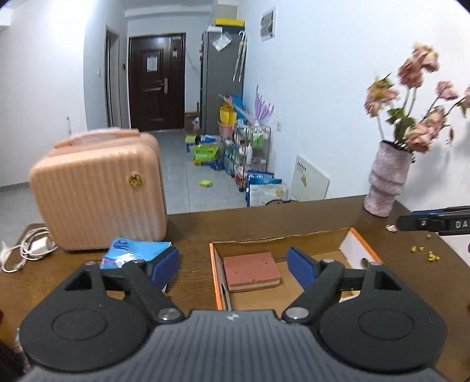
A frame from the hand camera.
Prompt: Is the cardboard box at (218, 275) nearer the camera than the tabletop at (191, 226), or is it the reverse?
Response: the cardboard box

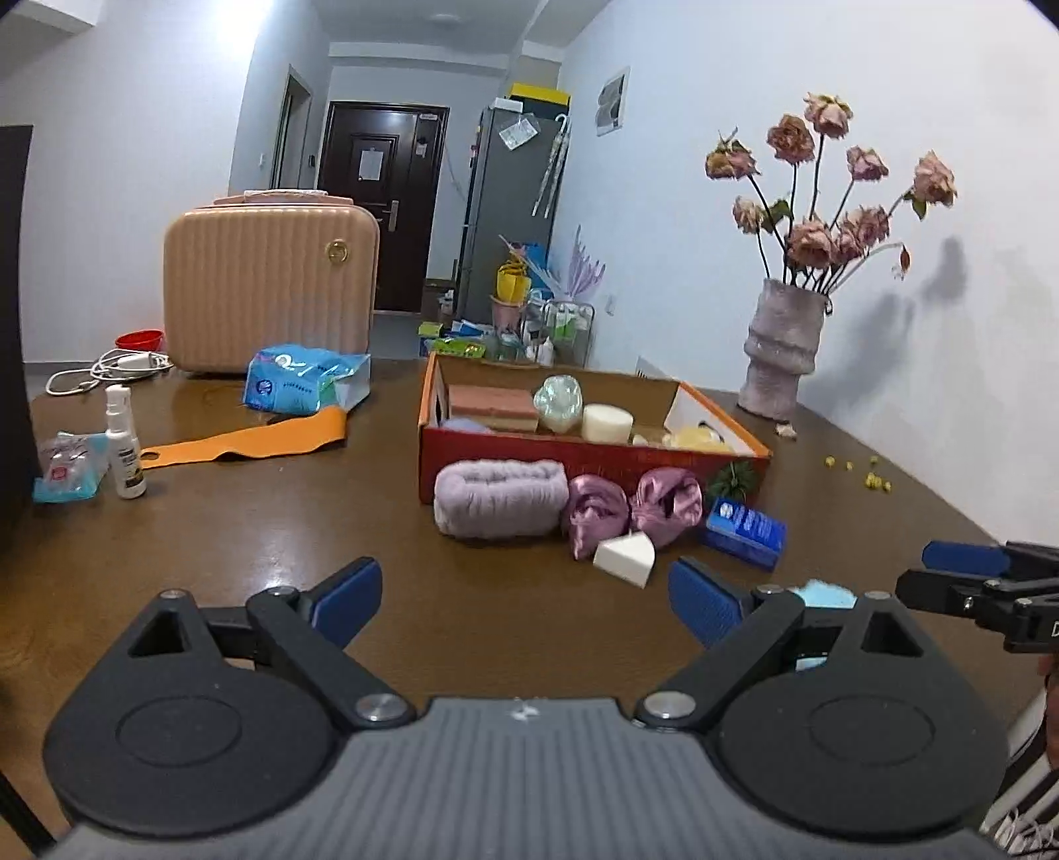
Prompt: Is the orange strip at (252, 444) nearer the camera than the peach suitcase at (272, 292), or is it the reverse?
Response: the orange strip

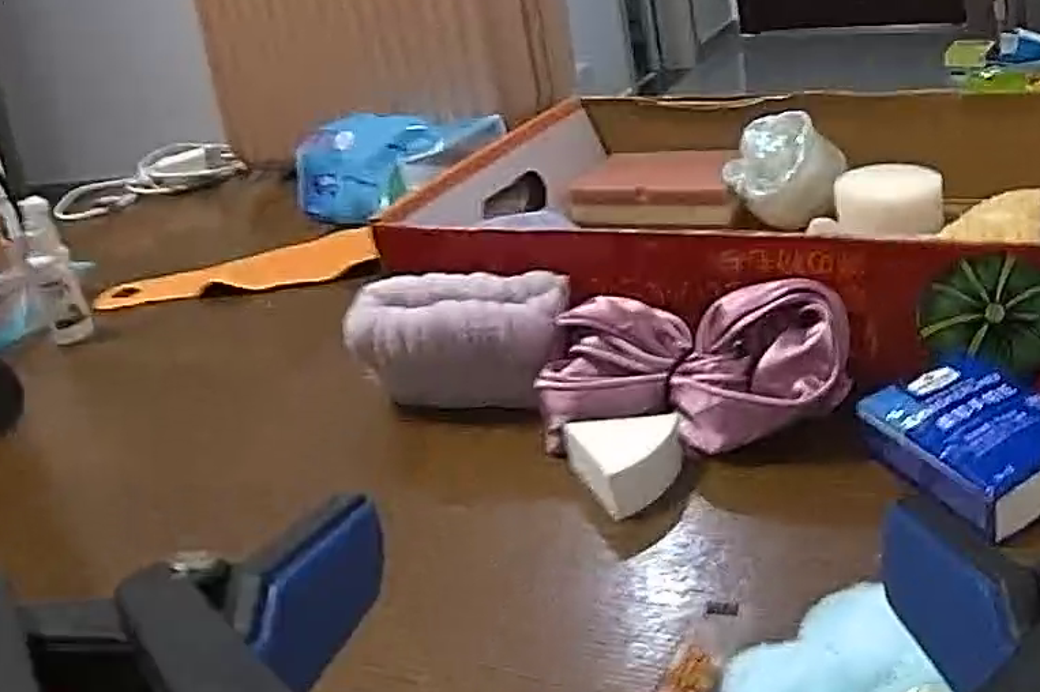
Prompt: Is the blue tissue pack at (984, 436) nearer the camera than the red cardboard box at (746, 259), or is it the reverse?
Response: the blue tissue pack

